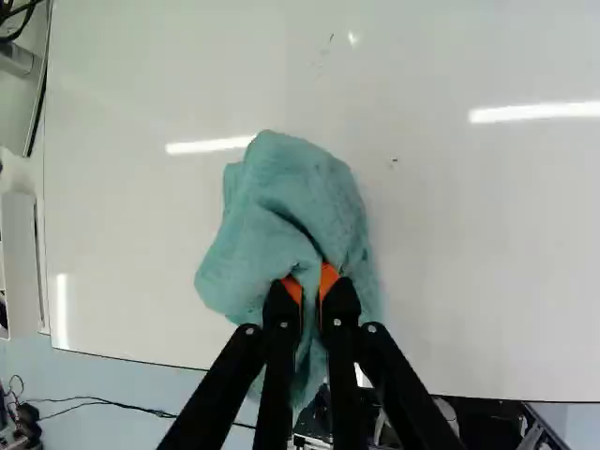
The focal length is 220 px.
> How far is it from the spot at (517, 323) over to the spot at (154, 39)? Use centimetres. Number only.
47.0
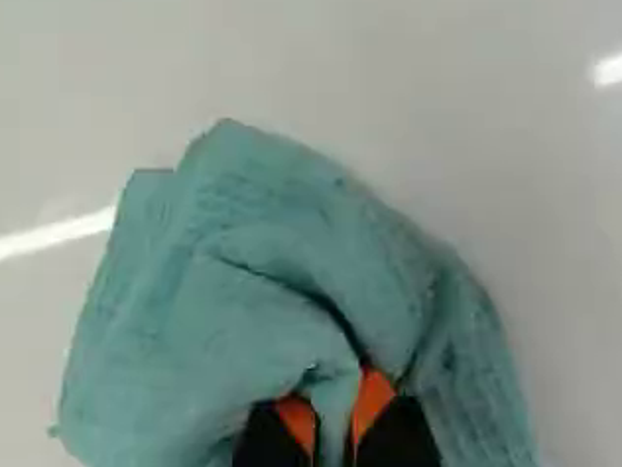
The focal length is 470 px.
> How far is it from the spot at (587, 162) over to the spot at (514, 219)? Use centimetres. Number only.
3.6
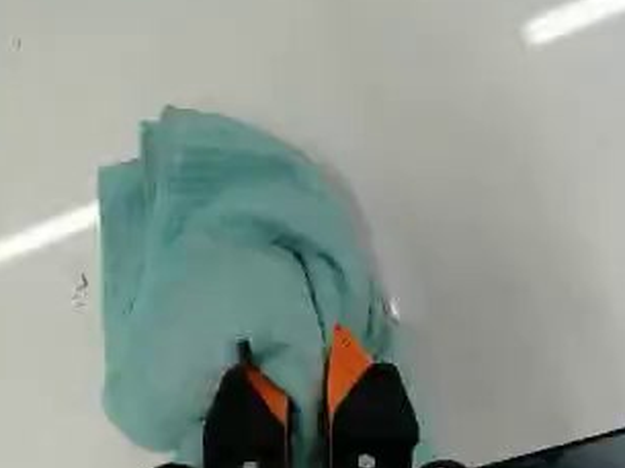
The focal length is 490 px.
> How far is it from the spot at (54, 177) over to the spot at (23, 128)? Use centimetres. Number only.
4.4
